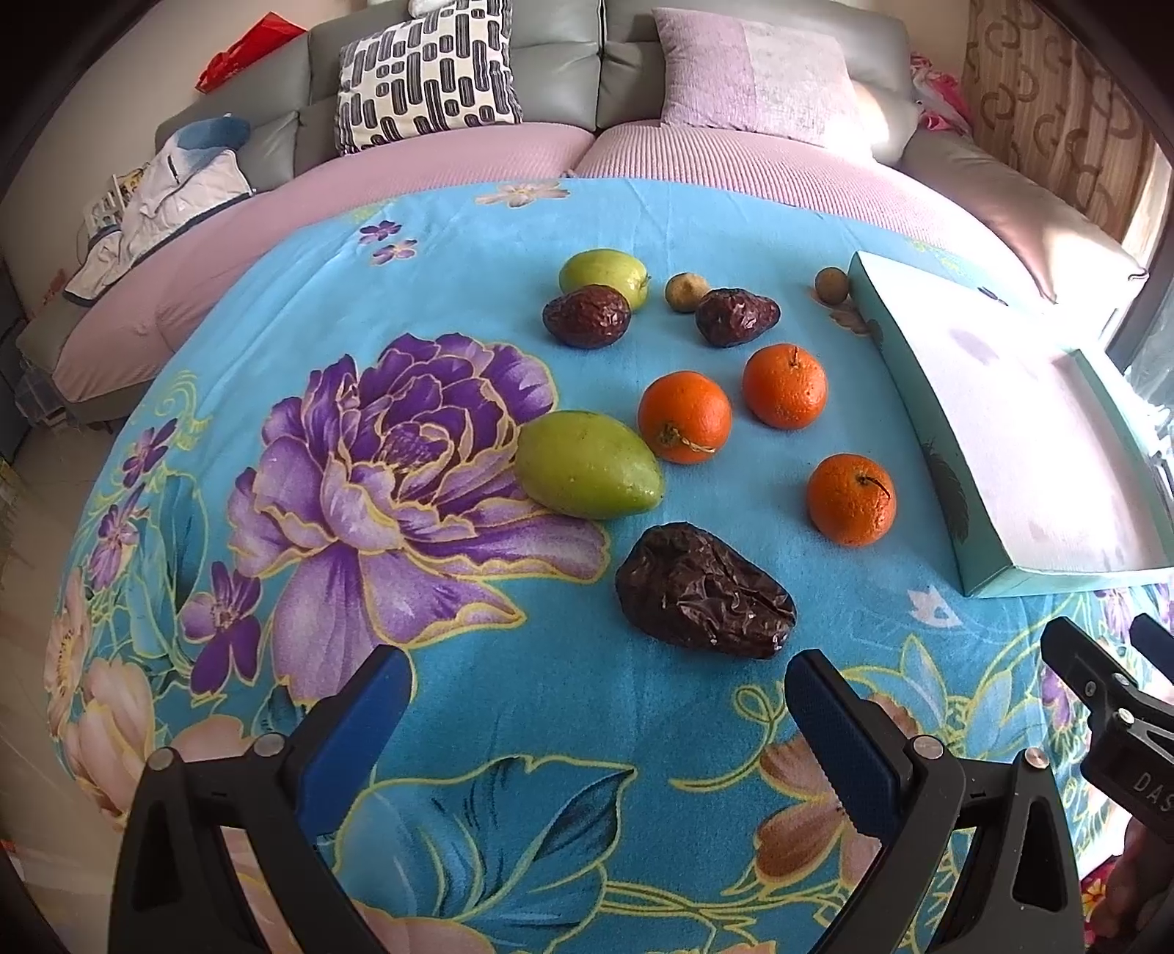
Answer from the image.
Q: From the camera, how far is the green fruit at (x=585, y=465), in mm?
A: approximately 144 millimeters
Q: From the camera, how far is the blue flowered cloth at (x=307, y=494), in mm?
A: approximately 165 millimeters
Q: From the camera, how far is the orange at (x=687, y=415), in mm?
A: approximately 157 millimeters
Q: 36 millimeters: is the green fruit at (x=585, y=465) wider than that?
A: yes
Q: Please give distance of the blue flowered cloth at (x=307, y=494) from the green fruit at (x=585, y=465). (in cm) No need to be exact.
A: approximately 12 centimeters
